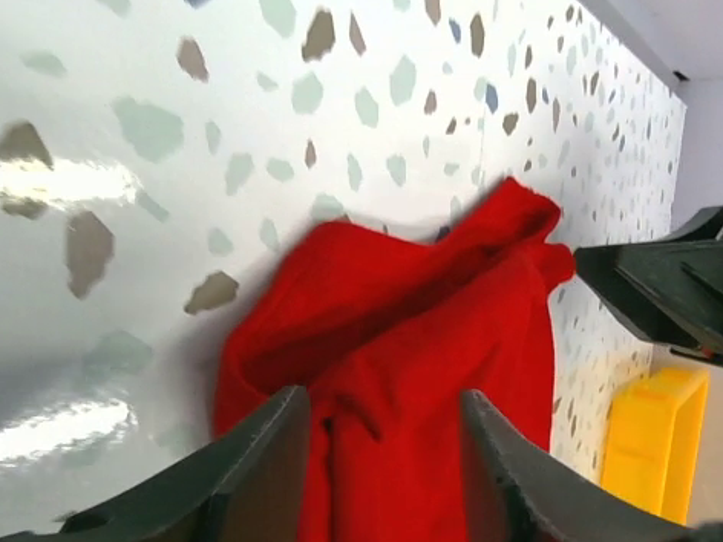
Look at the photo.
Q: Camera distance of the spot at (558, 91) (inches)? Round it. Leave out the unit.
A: 15
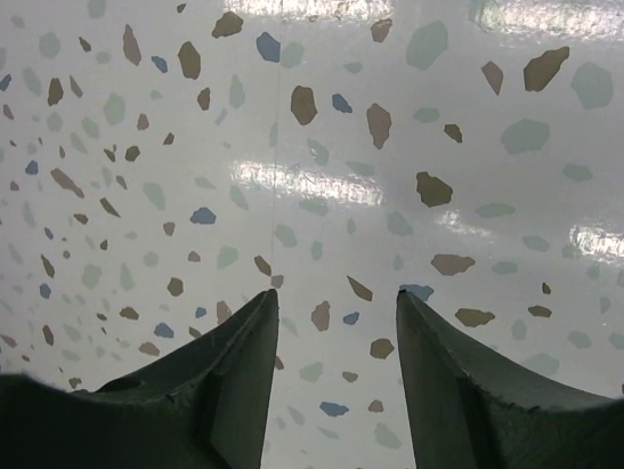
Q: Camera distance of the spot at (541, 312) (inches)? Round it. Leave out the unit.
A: 8
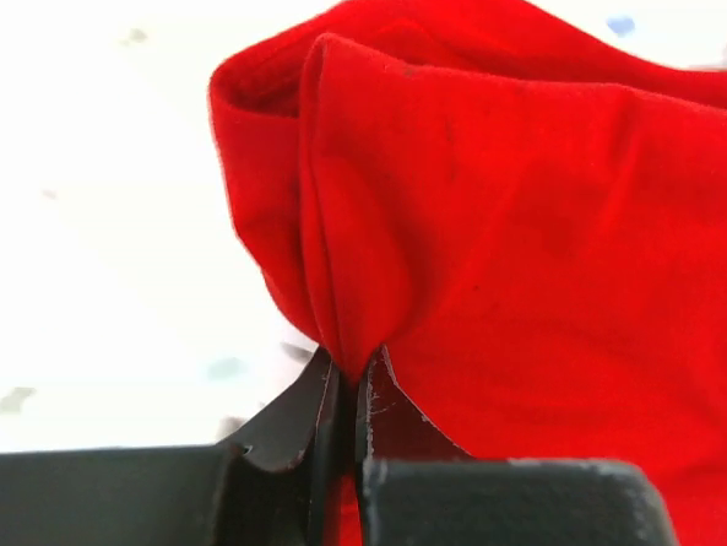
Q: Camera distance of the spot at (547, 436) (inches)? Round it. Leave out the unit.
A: 7
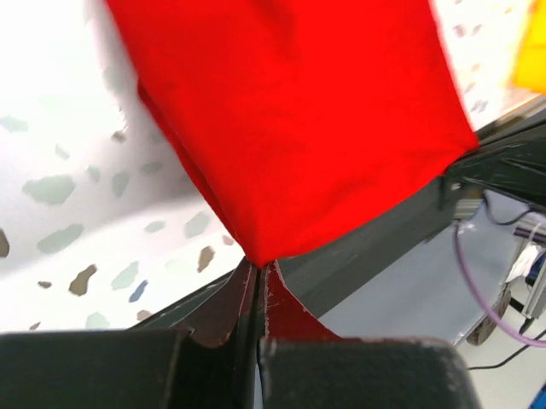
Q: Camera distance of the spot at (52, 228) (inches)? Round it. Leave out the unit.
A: 6
